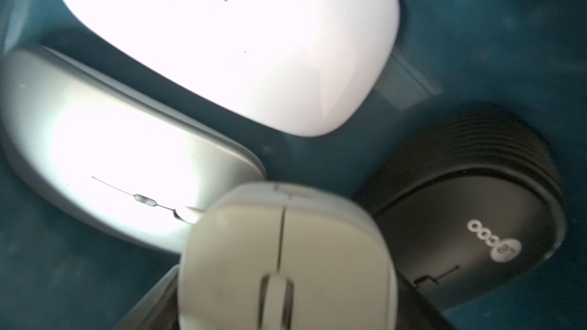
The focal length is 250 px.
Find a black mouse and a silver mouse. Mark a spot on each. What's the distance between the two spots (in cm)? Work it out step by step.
Black mouse: pixel (468, 224), depth: about 8.4 cm
Silver mouse: pixel (94, 145), depth: about 8.9 cm
Gap across the image: about 12.9 cm
Depth gap = 8.9 - 8.4 = 0.5 cm
Total distance = sqrt(gap across the image^2 + depth gap^2) = sqrt(12.9^2 + 0.5^2) = 12.9 cm
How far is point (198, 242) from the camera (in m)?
0.068
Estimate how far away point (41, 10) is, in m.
0.092
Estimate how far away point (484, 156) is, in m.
0.080
